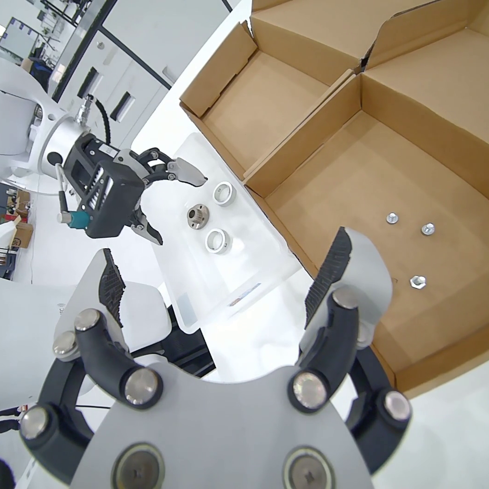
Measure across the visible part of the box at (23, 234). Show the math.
Physical size ≈ 42.0 cm
Opposite edges: (20, 247), (26, 223)
Apparent size = √((26 - 20)² + (247 - 223)²) = 25 px
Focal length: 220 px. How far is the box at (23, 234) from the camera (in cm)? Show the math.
Distance from the camera = focal length · physical size / apparent size = 220 · 42.0 / 25 = 369.6 cm
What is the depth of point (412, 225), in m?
0.262
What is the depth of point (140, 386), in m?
0.055
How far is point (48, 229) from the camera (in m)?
3.263
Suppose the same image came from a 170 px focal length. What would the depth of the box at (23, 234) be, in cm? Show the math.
Distance from the camera = focal length · physical size / apparent size = 170 · 42.0 / 25 = 285.6 cm
